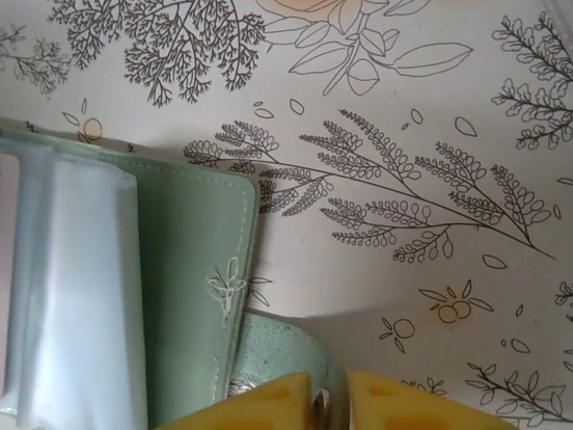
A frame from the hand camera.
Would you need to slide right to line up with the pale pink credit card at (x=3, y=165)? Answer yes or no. No.
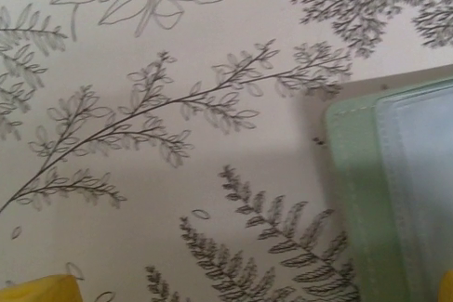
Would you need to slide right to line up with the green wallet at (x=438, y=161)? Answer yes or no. Yes.
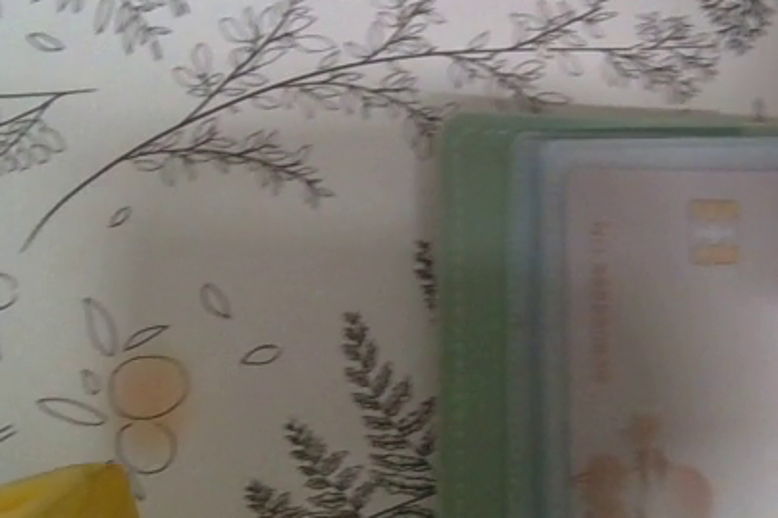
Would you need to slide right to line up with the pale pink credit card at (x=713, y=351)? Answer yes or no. Yes.
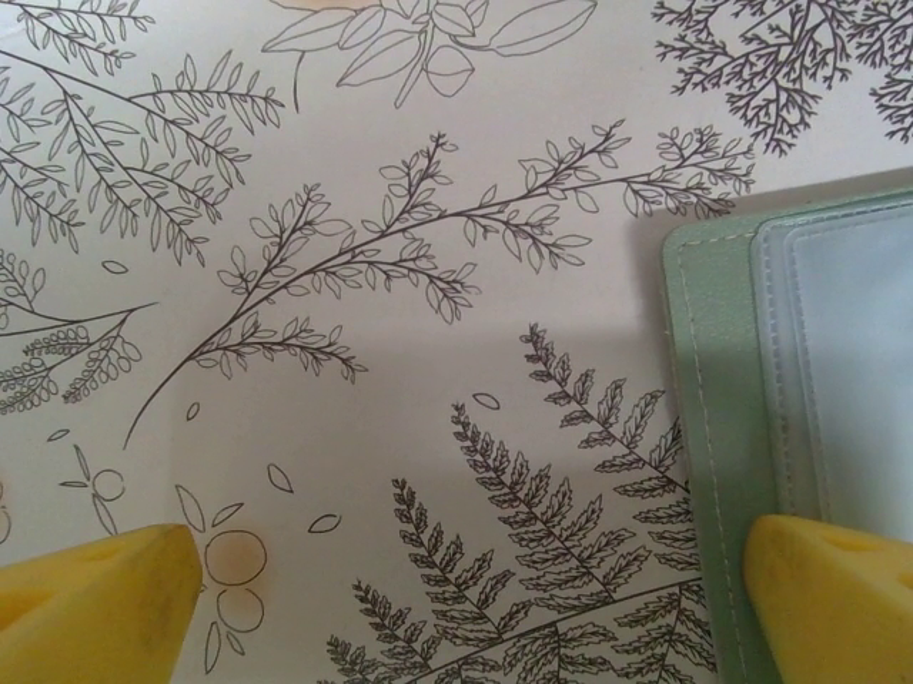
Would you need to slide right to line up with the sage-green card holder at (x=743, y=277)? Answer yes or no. Yes.
